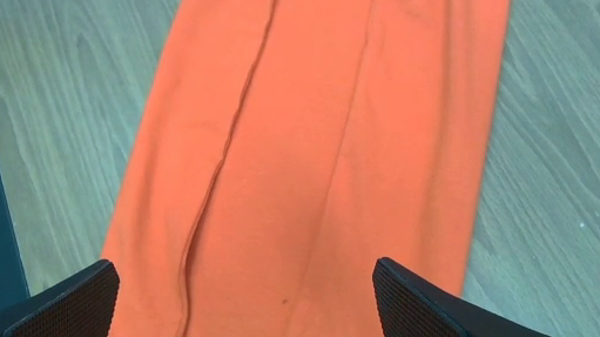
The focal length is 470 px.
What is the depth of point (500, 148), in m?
0.302
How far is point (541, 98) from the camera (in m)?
0.301
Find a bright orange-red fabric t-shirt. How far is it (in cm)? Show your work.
Location: (310, 146)
Endpoints: (140, 131), (474, 212)
Size in pixels = √((474 − 140)² + (212 − 131)²) = 344 px
Real size ≈ 25.0 cm
Depth = focal length × real size ÷ size in pixels = 470 × 25.0 ÷ 344 = 34.2 cm
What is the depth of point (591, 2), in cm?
30.6
